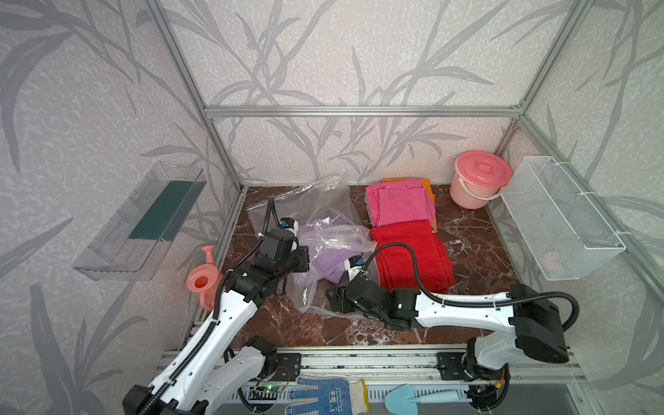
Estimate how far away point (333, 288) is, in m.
0.681
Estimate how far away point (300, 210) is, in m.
1.067
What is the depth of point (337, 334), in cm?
81.3
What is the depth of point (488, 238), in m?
1.046
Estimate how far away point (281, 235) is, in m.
0.566
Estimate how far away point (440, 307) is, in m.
0.510
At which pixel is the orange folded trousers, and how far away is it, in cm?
(429, 190), 114.6 cm
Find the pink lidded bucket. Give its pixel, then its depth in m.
(471, 189), 1.026 m
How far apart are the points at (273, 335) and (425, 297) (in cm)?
53.2
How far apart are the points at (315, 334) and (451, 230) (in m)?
0.670
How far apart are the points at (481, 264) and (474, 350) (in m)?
0.397
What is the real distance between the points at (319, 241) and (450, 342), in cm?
52.2
